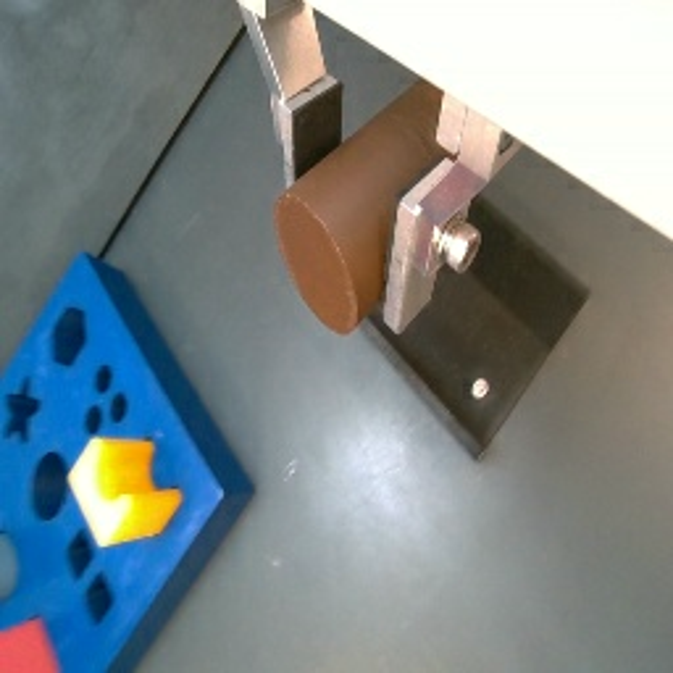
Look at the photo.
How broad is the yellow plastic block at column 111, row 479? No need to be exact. ~5 cm
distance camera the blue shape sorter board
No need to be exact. ~35 cm
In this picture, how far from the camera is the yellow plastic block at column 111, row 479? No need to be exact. ~28 cm
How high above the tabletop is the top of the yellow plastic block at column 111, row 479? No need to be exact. ~10 cm
